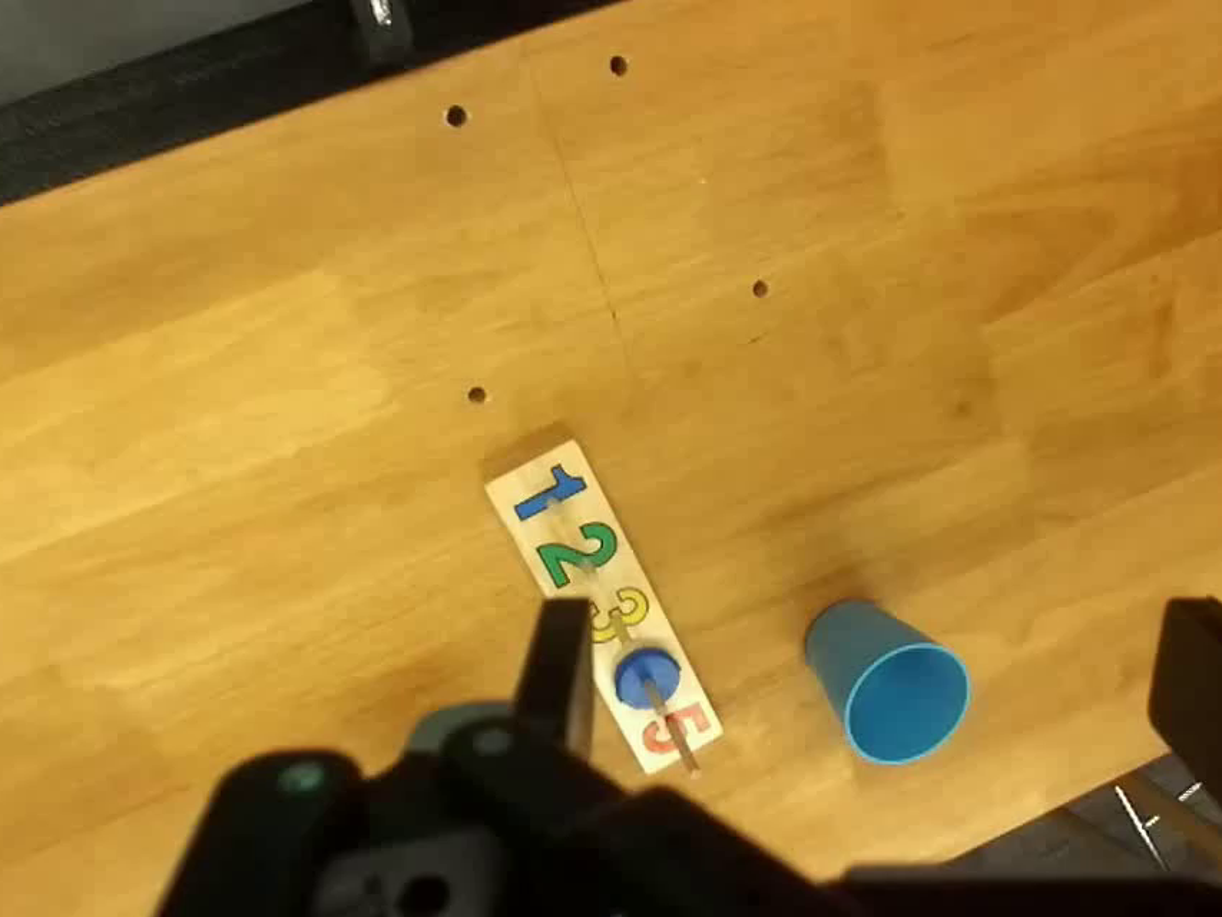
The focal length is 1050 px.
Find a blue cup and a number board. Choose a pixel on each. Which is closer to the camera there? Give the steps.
Blue cup: pixel (903, 711), depth ≈ 62.1 cm
Number board: pixel (547, 496), depth ≈ 55.7 cm
Depths: 55.7 < 62.1
Closer: number board
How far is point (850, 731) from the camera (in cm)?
58.5
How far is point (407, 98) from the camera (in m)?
0.48
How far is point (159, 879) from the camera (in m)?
0.57
